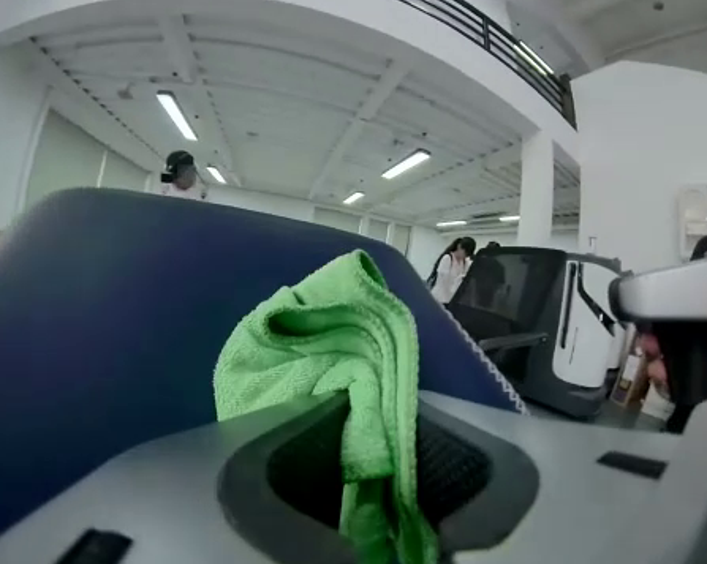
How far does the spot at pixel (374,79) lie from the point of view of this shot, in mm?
approx. 1950 millimetres
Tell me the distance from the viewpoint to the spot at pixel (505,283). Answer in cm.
approx. 95.6 centimetres
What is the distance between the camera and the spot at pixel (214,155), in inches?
approx. 160.9 inches
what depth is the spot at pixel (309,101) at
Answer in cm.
approx. 244.2 centimetres
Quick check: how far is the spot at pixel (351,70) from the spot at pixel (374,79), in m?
approx. 0.246 metres
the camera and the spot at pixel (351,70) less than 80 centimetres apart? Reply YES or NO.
NO
